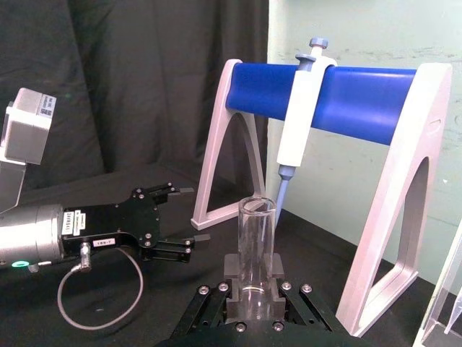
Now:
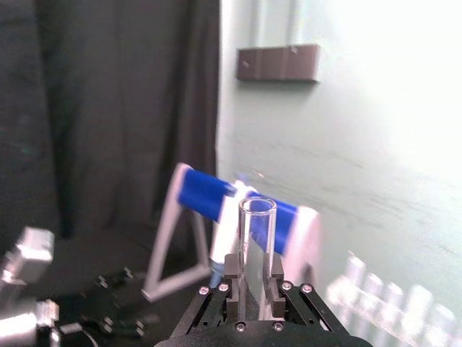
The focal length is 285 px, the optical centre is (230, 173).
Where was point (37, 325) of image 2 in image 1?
[64, 237]
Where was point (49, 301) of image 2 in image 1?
[78, 212]
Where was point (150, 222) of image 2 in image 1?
[196, 158]
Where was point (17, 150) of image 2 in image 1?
[44, 69]
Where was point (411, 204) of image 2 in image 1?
out of view
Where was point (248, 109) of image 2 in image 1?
[305, 13]
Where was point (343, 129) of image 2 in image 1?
[445, 8]
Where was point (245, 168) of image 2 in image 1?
hidden
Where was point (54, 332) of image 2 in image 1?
[85, 247]
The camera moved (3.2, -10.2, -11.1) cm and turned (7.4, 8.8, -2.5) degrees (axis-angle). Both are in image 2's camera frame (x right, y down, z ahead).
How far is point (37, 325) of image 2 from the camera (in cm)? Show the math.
In image 1: (64, 237)
Lens distortion: small
With the camera's turn undone = (64, 237) rotated by (-7.4, -8.8, 2.5) degrees = (-14, 277)
Parallax in x = -14 - 37 = -51 px
Pixels from centre = -14 - 230 = -244 px
Depth = (focal length * move right - pixels from centre * move ahead) / parallax = (285 * 3.2 - (-244) * (-11.1)) / (-51) = (912 - 2708.4) / (-51) = -1796.4 / (-51) = 35.2 cm
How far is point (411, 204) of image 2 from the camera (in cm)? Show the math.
In image 1: out of view, so can't triangulate
Depth ~ 63.7 cm
